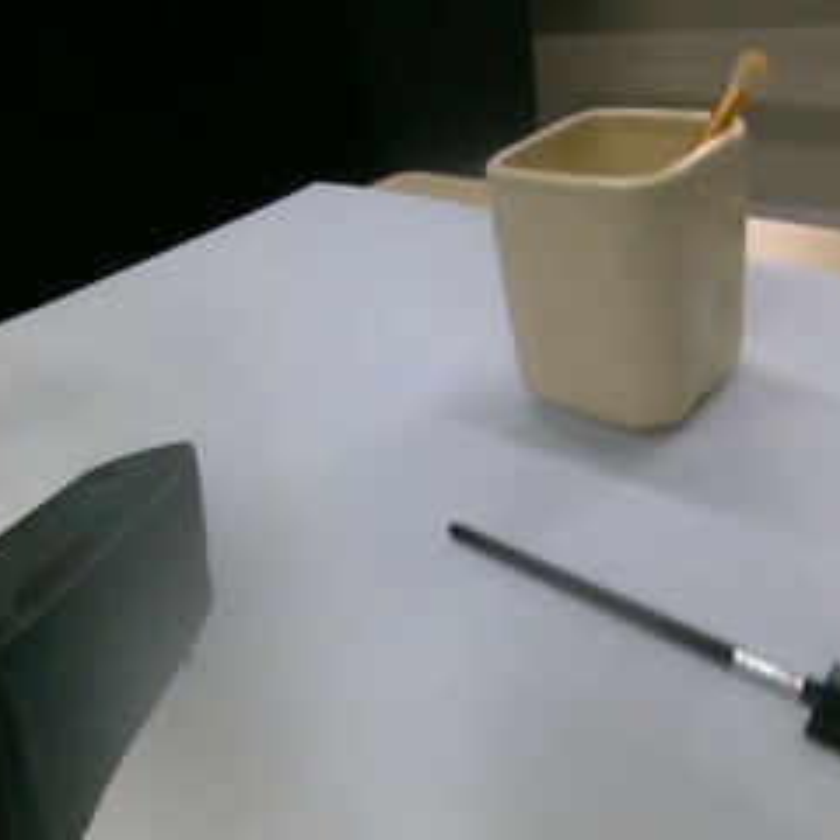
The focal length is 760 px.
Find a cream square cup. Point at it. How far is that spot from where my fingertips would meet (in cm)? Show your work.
Where the fingertips would meet: at (559, 462), depth: about 11.2 cm
Cream square cup: at (617, 201), depth: about 25.6 cm
Forward = object depth - fingertip depth = 25.6 - 11.2 = 14.4 cm
Right of the fingertips: about 3.1 cm
Down from the fingertips: about -8.0 cm
Distance = sqrt(forward^2 + right^2 + down^2) = sqrt(14.4^2 + 3.1^2 + (-8.0)^2) = 16.8 cm
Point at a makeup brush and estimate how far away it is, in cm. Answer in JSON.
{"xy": [750, 71], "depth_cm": 27.9}
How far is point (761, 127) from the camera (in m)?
1.465
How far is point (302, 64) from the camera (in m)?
1.087
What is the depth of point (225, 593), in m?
0.282
